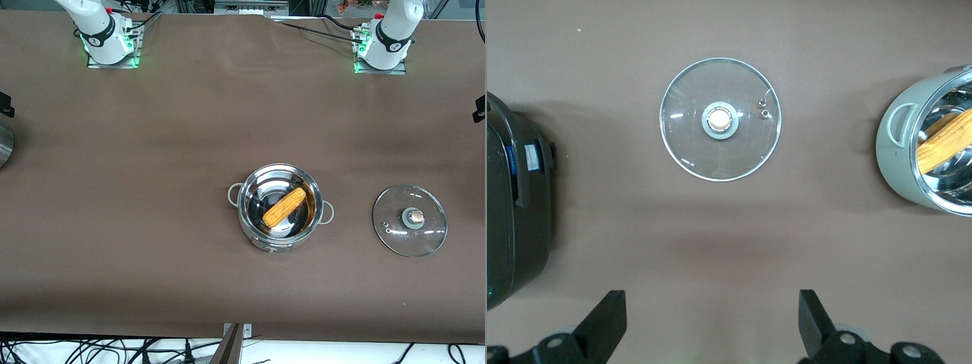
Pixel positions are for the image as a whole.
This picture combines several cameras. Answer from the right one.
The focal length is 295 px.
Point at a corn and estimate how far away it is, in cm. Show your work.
Position in the image: (945, 140)
Edges: (939, 130), (954, 154)
Size in the image = √((954 - 939)² + (154 - 130)²) = 28 px
Actual size ≈ 5.1 cm
Distance from the camera = focal length × actual size / size in the image = 295 × 5.1 / 28 = 53.7 cm
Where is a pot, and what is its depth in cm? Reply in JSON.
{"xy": [899, 163], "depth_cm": 50.3}
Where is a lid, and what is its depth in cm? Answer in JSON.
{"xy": [721, 120], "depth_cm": 53.9}
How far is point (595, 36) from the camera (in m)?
0.56
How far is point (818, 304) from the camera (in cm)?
13.1
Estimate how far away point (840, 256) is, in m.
0.63
